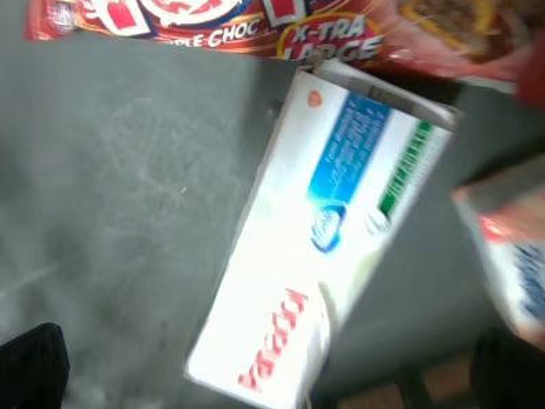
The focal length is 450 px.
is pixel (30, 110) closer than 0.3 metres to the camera yep
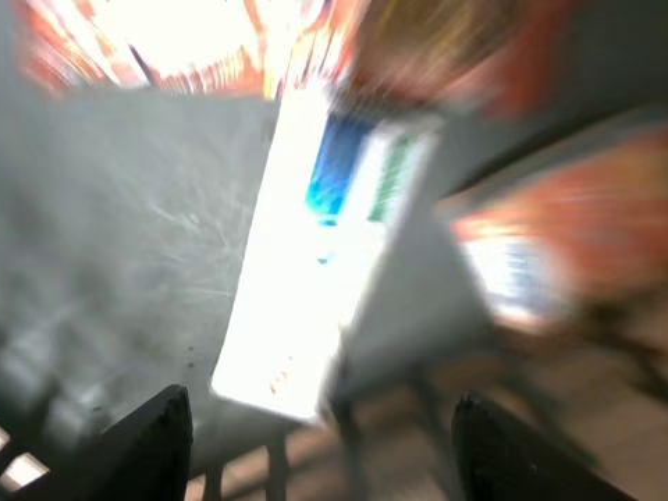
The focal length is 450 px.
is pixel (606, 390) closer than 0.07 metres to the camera nope
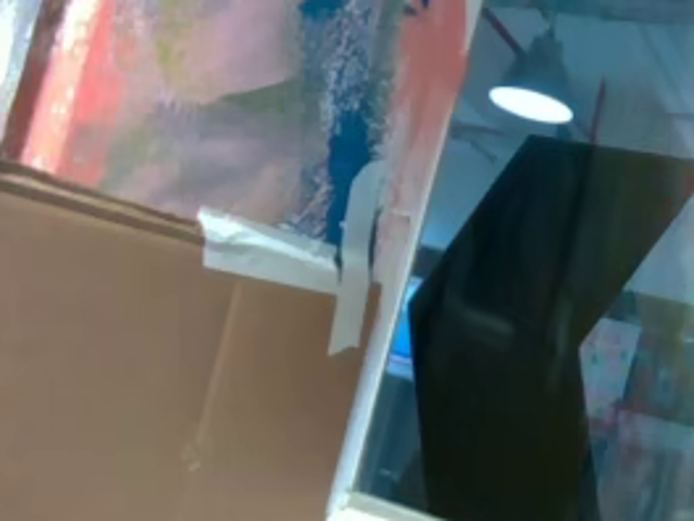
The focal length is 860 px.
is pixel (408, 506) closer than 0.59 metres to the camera nope
